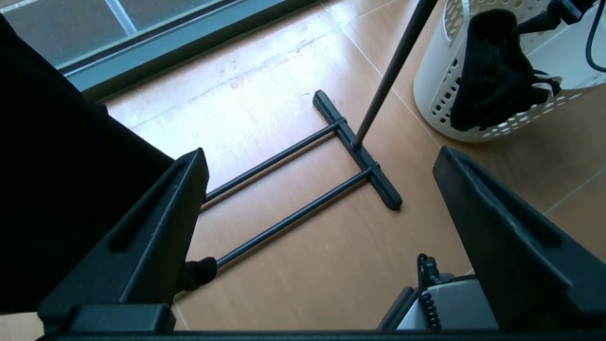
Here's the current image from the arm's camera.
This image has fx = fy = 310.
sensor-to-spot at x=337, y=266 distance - 765 mm.
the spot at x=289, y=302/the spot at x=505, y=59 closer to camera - The spot at x=505, y=59.
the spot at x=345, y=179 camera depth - 840 mm.
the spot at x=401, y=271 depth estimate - 767 mm.
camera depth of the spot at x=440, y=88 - 766 mm.
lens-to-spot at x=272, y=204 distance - 814 mm.
